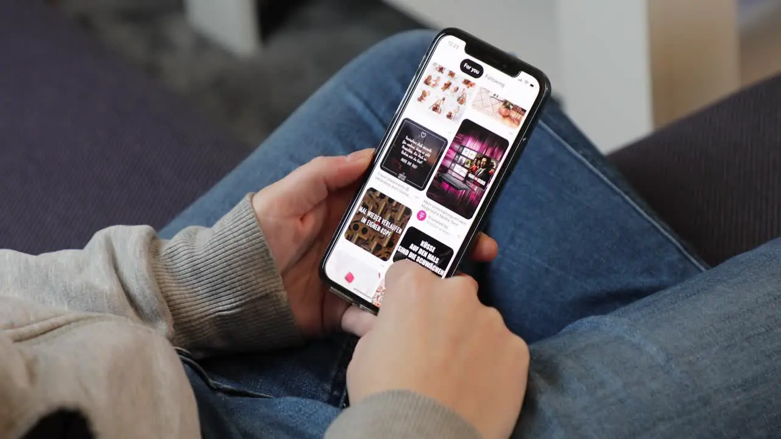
Checking: how far is the ribbed cuff at x=226, y=288 from my camera right now? [meters] 0.543 meters
Checking: how far is the smartphone from my camera right now? [meters] 0.570 meters
Checking: how far is the spot at pixel x=49, y=69 from my camera right now? [meters] 0.761 meters
Checking: how far is the spot at pixel x=50, y=58 from my camera right now? [meters] 0.768 meters
Checking: how far is the spot at pixel x=538, y=284 from my camera right now? [meters] 0.586 meters
Checking: how far is the spot at pixel x=669, y=322 from my camera right now? [meters] 0.498 meters
